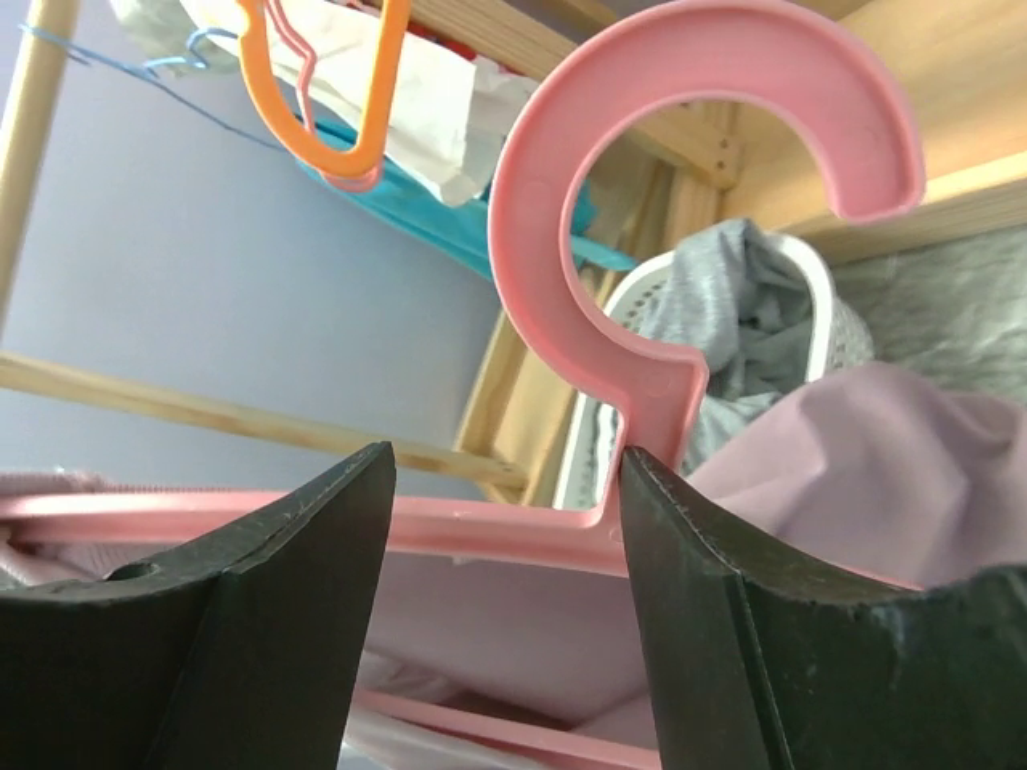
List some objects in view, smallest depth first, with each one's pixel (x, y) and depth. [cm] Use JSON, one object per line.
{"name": "orange plastic hanger", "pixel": [361, 161], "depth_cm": 29.7}
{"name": "mauve cloth", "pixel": [878, 469], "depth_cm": 35.8}
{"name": "white laundry basket", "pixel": [840, 339], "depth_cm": 37.6}
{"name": "white plastic bag", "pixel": [453, 114], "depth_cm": 39.8}
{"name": "gray cloth", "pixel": [727, 295], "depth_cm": 40.0}
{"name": "wooden rack", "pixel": [962, 64], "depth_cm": 41.5}

